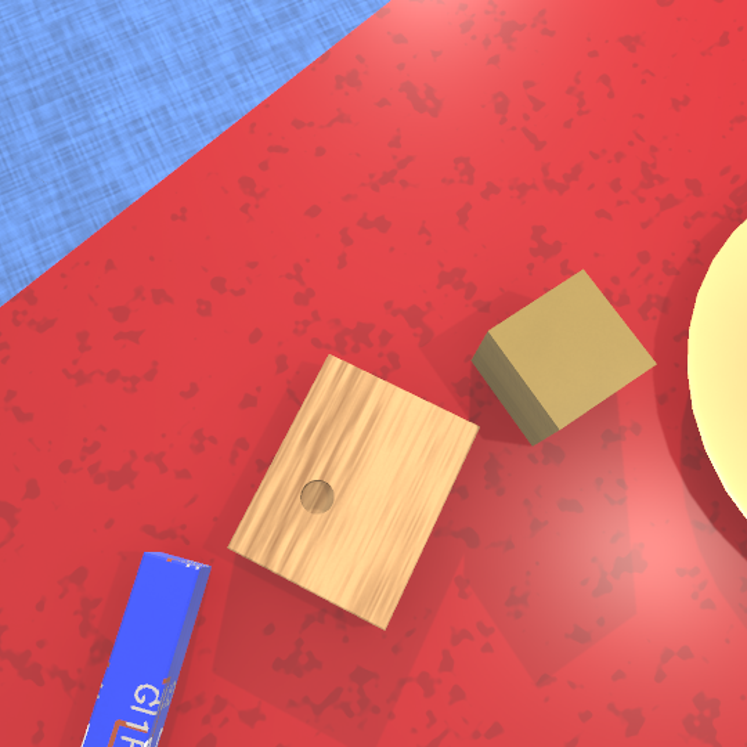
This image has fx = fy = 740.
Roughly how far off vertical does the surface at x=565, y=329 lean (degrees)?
90
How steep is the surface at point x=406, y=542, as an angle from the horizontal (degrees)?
0
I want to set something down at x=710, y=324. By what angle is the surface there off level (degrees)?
17
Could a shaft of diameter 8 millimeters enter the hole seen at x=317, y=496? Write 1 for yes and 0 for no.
1
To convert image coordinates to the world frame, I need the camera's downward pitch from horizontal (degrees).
77
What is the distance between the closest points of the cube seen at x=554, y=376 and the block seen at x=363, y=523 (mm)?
16
